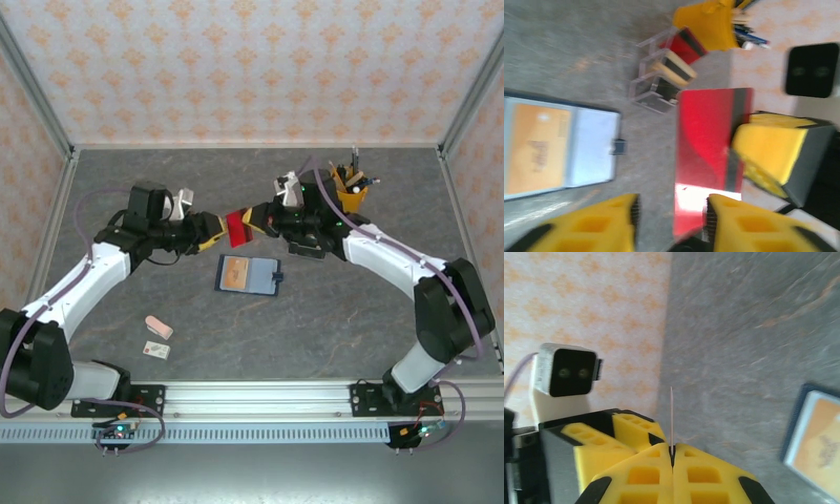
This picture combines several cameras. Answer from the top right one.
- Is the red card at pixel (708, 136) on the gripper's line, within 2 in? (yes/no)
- Yes
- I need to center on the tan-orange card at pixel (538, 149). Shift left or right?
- Left, I think.
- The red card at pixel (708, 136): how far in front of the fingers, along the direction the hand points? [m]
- The red card at pixel (708, 136): 0.030 m.
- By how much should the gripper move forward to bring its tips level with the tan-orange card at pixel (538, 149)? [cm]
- 10.5 cm or so.
